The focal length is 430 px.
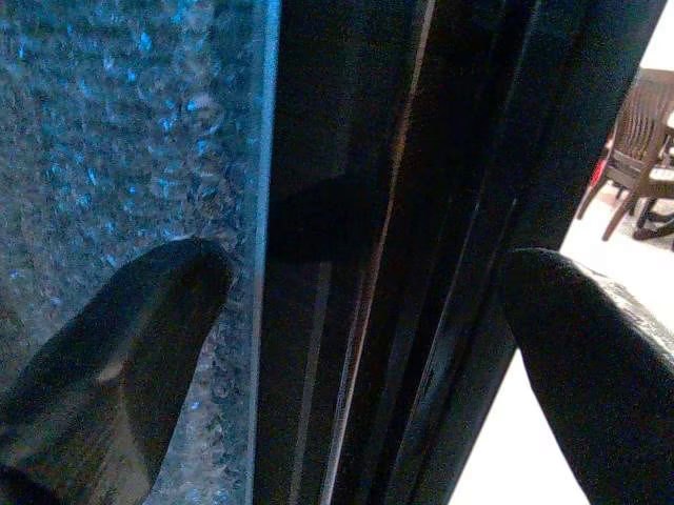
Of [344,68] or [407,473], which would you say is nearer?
[344,68]

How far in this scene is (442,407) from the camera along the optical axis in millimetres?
152

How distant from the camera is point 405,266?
0.116 meters

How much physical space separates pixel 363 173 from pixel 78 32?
0.067 m

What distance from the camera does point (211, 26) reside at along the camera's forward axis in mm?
82

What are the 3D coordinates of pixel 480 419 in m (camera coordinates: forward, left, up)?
(0.153, -0.052, -0.062)

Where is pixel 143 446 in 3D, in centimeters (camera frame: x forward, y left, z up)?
(6.3, 2.9, -2.9)

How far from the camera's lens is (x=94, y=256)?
119 millimetres

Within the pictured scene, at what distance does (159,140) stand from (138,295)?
42 mm

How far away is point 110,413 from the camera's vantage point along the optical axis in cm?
5.6

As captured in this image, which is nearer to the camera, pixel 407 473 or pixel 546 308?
pixel 546 308

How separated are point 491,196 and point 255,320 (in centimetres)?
7.0

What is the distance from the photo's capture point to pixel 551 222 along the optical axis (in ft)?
0.340

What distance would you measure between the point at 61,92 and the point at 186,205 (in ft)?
0.121

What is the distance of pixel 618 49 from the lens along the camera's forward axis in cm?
9.0

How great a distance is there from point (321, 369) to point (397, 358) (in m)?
0.028

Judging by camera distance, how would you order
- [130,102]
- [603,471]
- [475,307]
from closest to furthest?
1. [603,471]
2. [130,102]
3. [475,307]

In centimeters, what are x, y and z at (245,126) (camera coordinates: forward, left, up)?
(9.1, 1.9, 2.6)

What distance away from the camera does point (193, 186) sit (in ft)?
0.324

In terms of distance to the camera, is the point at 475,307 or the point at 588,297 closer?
the point at 588,297

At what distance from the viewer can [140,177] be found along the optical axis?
0.329 feet

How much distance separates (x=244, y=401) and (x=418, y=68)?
0.114 m

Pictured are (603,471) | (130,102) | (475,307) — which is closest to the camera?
(603,471)
